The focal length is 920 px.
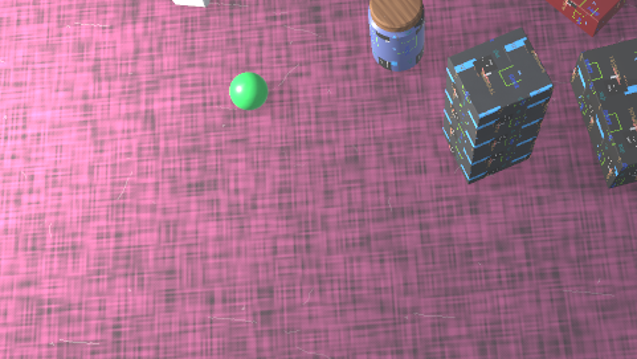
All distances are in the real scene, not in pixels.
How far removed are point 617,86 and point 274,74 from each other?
382mm

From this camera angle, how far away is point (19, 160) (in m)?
1.057

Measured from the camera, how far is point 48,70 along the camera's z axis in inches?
42.89

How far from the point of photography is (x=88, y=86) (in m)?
1.078

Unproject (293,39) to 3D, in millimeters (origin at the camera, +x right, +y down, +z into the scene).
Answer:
(-29, -164, 1070)

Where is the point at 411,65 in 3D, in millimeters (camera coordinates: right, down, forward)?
(105, -129, 1030)

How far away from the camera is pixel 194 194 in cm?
102.3

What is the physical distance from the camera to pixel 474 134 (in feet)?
2.797

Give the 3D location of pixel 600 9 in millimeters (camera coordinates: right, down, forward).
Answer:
(313, -188, 999)

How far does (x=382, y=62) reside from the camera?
1031 mm

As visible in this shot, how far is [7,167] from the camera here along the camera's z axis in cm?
105.6

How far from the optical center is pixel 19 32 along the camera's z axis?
1.109 metres

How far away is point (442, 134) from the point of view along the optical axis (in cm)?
101.4
